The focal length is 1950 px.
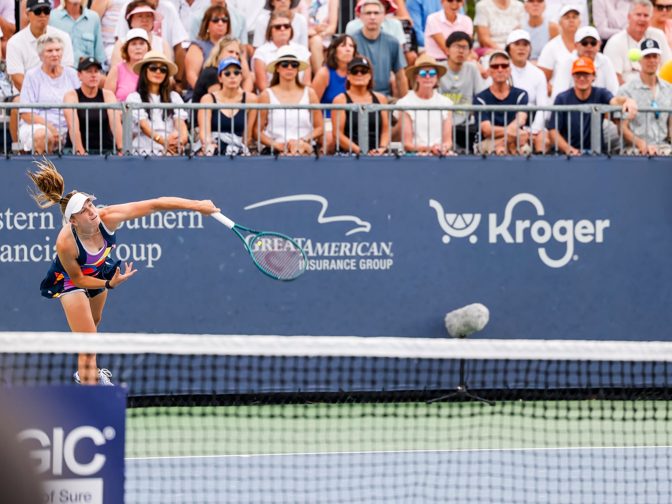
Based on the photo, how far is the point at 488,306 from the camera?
697 inches

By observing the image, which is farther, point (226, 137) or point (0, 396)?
point (226, 137)

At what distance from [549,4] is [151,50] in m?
5.92

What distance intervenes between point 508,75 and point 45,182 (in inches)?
258

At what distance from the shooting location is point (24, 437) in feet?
22.8

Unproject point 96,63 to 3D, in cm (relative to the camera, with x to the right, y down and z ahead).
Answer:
(-217, -171, 1764)

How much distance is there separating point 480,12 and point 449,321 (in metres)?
5.71

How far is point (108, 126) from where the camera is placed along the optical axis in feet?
57.3

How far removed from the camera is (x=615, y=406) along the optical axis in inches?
676

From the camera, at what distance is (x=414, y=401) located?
17249 millimetres

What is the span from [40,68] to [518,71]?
5032 millimetres

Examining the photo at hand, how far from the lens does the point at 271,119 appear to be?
58.1 ft

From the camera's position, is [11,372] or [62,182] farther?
[11,372]

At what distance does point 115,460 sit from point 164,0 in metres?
12.8

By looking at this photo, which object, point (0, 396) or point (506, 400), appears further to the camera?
point (506, 400)

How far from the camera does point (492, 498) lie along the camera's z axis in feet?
37.5

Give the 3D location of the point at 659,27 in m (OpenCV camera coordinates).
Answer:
(3.67, -2.55, 22.14)

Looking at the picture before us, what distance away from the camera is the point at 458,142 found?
1900cm

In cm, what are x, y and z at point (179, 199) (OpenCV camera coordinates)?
(-105, -35, 1306)

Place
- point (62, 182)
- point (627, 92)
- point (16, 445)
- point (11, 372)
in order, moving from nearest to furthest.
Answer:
point (16, 445)
point (62, 182)
point (11, 372)
point (627, 92)

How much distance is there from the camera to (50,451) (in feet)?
23.6

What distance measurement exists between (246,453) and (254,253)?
3.36 m

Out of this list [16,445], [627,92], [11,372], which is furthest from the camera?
[627,92]
